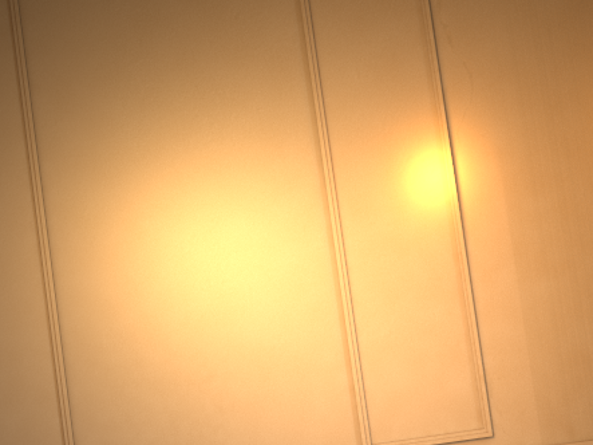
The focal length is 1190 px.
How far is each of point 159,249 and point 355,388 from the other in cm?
130

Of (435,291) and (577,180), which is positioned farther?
(435,291)

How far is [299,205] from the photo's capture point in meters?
6.39

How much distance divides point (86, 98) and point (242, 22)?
94cm

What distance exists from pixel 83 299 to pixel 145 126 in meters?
0.99

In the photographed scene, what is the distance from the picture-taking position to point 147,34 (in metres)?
6.71

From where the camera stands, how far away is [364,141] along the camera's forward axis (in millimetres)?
6316

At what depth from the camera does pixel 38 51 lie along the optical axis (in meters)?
6.69

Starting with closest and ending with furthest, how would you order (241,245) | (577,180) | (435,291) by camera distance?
(577,180)
(435,291)
(241,245)

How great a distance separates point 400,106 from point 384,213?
1.83 ft

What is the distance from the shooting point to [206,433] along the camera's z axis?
629 centimetres

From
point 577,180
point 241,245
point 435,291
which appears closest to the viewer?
point 577,180

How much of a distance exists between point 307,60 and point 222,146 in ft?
2.11

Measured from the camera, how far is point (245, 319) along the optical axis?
20.9 feet

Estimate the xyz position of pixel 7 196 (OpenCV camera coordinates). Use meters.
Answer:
(-1.52, -0.13, 6.50)

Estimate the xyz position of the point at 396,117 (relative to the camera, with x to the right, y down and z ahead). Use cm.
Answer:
(52, -54, 626)

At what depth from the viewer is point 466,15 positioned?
20.1 ft

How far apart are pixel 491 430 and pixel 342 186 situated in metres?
1.52

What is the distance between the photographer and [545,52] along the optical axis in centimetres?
582

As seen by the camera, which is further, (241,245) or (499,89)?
(241,245)

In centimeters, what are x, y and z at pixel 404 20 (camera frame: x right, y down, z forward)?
(57, -104, 630)

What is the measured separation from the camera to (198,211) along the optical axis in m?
6.51
